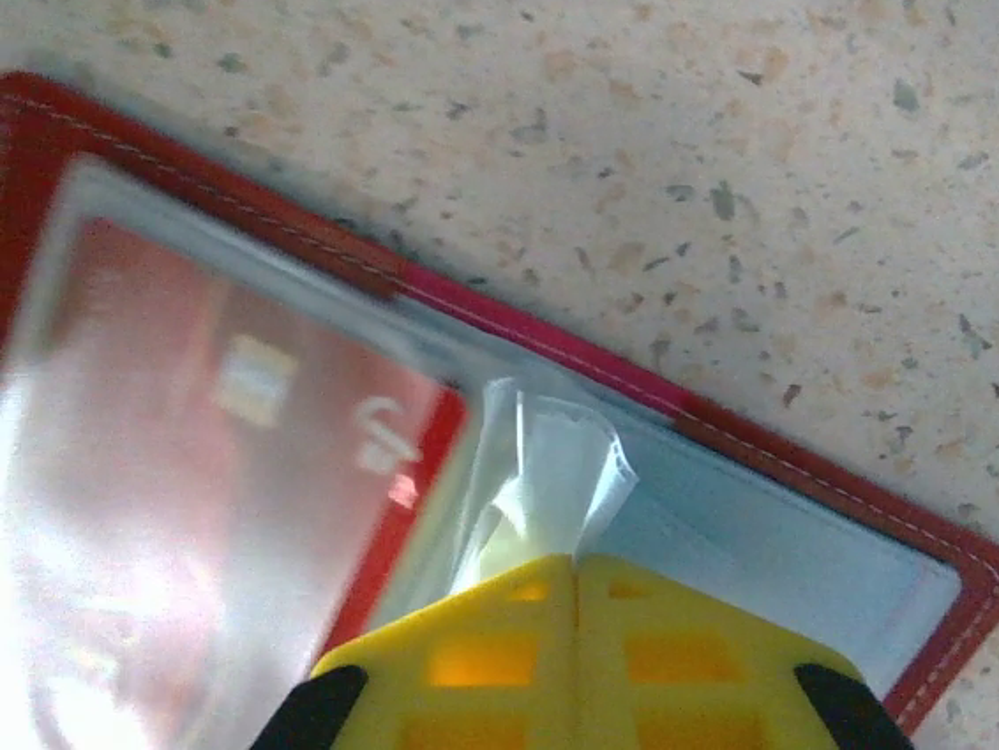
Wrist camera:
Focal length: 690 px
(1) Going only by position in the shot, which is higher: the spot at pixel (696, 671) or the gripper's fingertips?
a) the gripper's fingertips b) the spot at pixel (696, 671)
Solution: a
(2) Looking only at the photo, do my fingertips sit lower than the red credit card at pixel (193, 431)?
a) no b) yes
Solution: b
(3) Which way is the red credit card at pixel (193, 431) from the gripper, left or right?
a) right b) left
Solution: b
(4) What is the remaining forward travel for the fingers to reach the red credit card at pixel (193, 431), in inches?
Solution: 0.5 in
